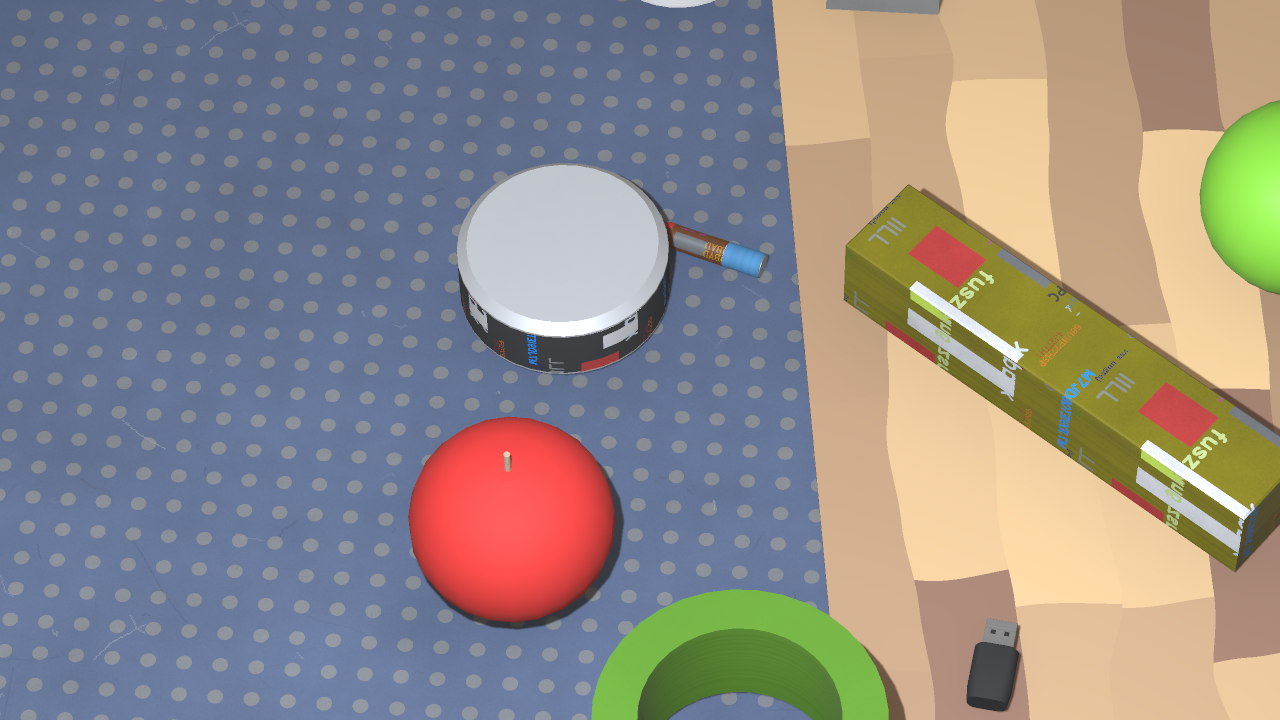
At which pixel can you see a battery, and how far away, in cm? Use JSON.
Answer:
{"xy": [716, 250], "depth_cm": 183.9}

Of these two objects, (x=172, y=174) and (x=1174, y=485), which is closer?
(x=1174, y=485)

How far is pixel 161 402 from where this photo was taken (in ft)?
5.954

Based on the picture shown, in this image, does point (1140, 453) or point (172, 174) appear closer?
point (1140, 453)

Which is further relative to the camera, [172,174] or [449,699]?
[172,174]

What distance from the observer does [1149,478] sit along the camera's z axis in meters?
1.756

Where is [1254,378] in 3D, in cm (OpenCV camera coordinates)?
(24.5, 0.7, 180.9)

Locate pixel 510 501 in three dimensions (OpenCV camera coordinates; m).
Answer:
(-0.049, 0.053, 1.702)

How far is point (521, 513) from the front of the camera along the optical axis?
1701 millimetres

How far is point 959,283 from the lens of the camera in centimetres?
178.8

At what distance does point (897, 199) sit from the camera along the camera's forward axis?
1811mm

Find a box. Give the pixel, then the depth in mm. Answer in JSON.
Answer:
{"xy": [1068, 375], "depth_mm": 1763}

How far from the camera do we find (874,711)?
167.3cm

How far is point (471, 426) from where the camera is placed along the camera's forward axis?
173.4 cm

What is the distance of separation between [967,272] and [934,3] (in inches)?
6.47

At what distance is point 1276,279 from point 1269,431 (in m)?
0.077

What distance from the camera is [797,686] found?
171.6 centimetres

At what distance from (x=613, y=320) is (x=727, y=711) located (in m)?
0.168

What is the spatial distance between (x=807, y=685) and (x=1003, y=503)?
125 mm
